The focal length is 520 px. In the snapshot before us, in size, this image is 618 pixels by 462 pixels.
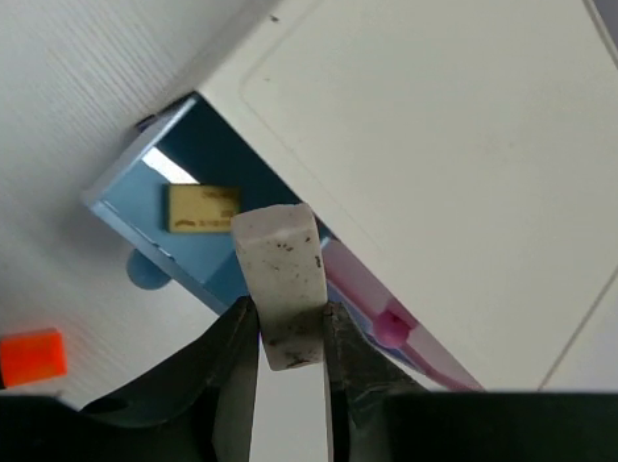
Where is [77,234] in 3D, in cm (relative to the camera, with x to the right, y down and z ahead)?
(-13.7, 0.2, 30.5)

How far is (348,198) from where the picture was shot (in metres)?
0.200

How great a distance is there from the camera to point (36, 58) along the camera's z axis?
0.288m

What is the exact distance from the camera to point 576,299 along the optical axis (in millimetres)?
265

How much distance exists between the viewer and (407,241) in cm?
21.4

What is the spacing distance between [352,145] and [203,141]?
7.6 centimetres

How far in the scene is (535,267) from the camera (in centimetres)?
25.0

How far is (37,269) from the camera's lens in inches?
11.68

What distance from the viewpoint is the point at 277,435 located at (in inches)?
14.83

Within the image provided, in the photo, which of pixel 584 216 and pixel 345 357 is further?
pixel 584 216

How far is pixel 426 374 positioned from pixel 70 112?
0.264m

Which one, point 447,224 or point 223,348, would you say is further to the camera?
point 447,224

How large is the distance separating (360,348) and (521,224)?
0.168 meters

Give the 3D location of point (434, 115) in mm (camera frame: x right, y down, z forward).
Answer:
(51, -47, 214)

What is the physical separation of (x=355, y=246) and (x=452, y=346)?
7.1 cm

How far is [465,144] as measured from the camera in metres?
0.223

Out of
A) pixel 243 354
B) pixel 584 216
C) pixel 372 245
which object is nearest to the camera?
pixel 243 354
